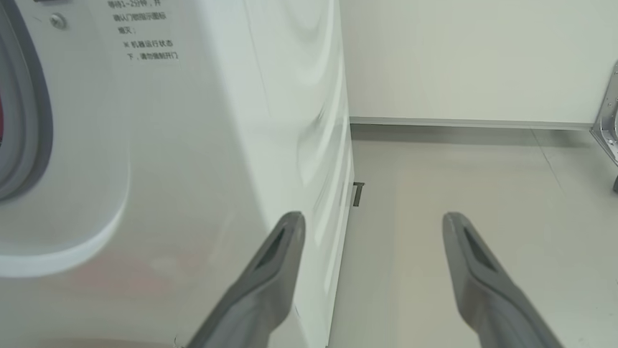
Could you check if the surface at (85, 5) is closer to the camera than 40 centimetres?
Yes
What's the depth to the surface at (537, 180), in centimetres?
68.2 centimetres
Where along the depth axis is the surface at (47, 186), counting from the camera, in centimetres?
30.8 centimetres
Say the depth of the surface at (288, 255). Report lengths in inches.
3.5 inches
